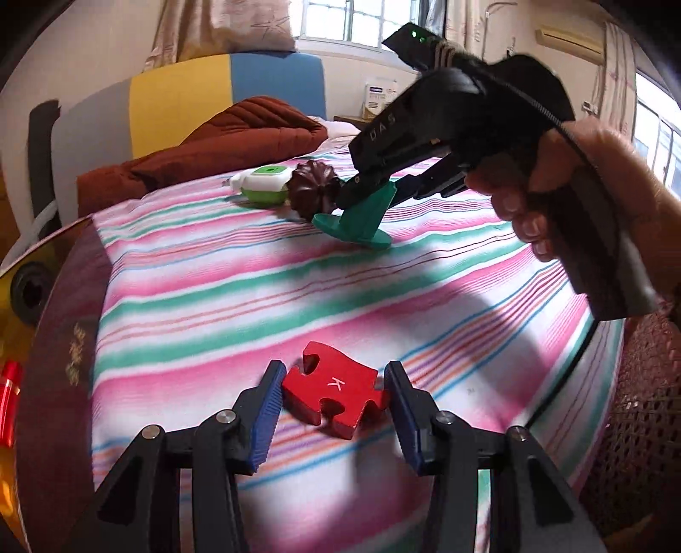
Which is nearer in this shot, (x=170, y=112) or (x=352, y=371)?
(x=352, y=371)

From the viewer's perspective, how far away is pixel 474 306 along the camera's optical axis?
176mm

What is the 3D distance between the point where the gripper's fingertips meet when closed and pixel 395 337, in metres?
0.04

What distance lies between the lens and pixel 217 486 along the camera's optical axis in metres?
0.05

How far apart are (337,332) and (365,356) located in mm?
23

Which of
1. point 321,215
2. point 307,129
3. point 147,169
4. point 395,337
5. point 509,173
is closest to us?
point 509,173

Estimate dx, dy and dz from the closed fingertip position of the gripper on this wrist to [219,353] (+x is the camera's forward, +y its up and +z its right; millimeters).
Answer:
(2, 3, -63)

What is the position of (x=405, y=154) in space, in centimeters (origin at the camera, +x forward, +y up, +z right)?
(12.9, 8.0, 4.0)

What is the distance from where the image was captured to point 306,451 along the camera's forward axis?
0.10 metres

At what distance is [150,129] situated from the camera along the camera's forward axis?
0.57 m

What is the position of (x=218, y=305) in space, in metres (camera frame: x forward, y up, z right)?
(0.160, -0.006, -0.076)

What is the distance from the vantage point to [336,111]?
1102 mm

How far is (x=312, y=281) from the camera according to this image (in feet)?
0.61

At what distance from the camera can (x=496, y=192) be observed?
0.11 m

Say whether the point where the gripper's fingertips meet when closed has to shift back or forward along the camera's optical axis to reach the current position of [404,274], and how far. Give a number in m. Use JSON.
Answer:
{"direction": "forward", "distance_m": 0.070}

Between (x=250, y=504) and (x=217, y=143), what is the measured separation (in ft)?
1.50

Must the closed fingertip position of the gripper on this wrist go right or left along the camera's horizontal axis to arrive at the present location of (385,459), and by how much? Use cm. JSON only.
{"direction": "right", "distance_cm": 2.3}

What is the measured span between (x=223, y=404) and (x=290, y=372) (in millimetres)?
38

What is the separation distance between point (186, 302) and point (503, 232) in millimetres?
359

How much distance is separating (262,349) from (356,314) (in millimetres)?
62

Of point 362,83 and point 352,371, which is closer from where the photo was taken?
point 352,371

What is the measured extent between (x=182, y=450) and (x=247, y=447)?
0.072 ft

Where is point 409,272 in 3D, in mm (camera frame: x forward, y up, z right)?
(203, 19, 60)

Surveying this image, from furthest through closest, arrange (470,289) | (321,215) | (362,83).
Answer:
(362,83) → (321,215) → (470,289)

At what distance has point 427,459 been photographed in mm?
61

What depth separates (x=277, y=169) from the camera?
26.9cm

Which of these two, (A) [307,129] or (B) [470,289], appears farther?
(A) [307,129]
